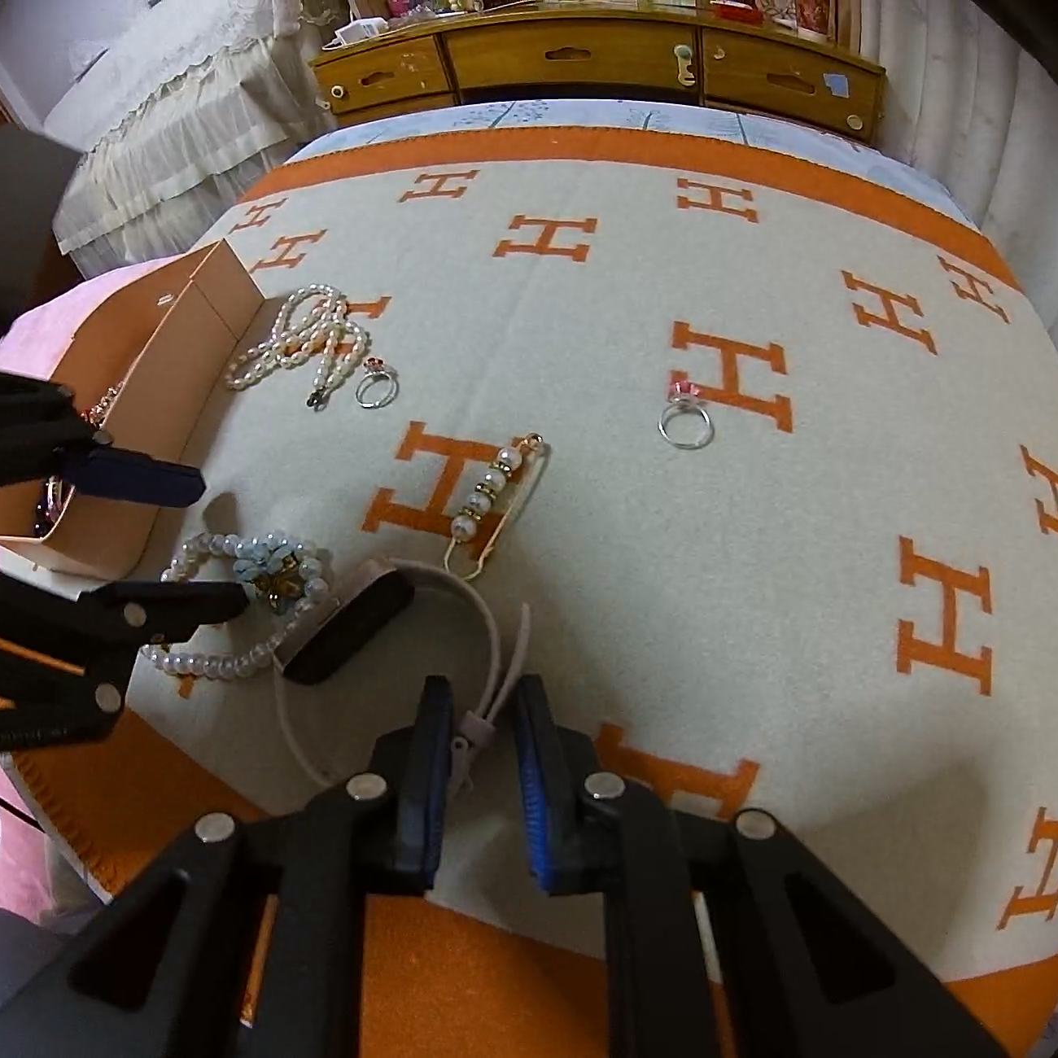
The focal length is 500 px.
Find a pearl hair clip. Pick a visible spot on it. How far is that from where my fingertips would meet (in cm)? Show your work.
Where the fingertips would meet: pixel (486, 698), depth: about 12.9 cm
Pearl hair clip: pixel (531, 449), depth: about 15.8 cm
Forward = object depth - fingertip depth = 15.8 - 12.9 = 2.9 cm
Right of the fingertips: about 1.5 cm
Down from the fingertips: about -7.2 cm
Distance = sqrt(forward^2 + right^2 + down^2) = sqrt(2.9^2 + 1.5^2 + (-7.2)^2) = 7.9 cm
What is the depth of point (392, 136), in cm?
33.3
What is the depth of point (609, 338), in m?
0.171
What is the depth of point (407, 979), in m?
0.102
